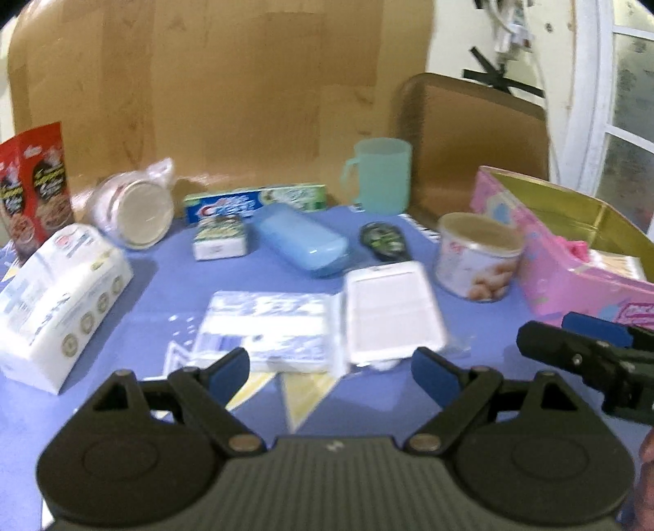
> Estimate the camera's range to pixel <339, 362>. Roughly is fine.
194 mm
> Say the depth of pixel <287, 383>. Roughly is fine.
177 mm
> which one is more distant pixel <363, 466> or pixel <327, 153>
pixel <327, 153>
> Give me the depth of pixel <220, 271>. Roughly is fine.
276 mm
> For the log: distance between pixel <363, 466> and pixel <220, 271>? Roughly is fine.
256 mm
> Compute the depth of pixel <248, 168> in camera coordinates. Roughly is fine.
445 mm
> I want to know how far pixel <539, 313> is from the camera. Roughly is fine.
229 mm
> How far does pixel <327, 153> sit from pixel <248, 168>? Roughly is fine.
129 mm
